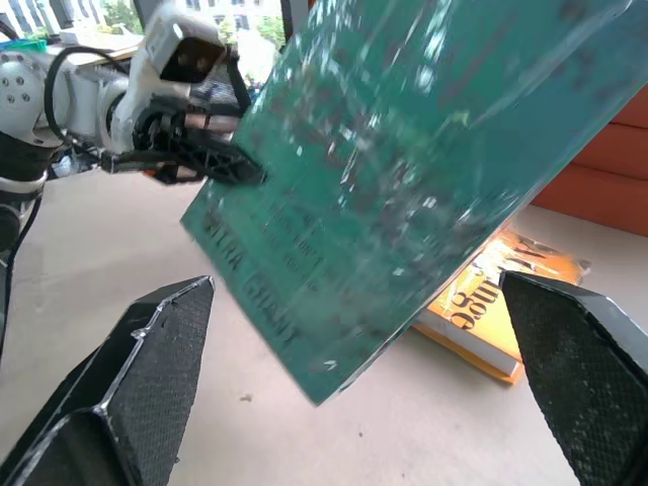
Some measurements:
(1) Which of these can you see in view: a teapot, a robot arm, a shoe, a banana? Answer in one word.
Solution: Arm
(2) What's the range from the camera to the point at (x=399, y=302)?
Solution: around 18.9 cm
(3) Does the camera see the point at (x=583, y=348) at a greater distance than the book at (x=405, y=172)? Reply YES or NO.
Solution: NO
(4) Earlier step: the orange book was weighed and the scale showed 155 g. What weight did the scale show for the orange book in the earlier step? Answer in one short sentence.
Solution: The scale showed 155 g.
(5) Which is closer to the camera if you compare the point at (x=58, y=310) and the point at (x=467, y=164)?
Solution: the point at (x=467, y=164)
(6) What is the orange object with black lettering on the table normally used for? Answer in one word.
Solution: Reading
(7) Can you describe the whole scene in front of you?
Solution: Another robot arm, at the left, is holding a large green item in a shiny clear wrapping above a pale tabletop. An orange and white book with black lettering lies partly behind it, and my own two dark gripper fingers show at the lower left and right. Windows and an orange-red surface are visible in the background.
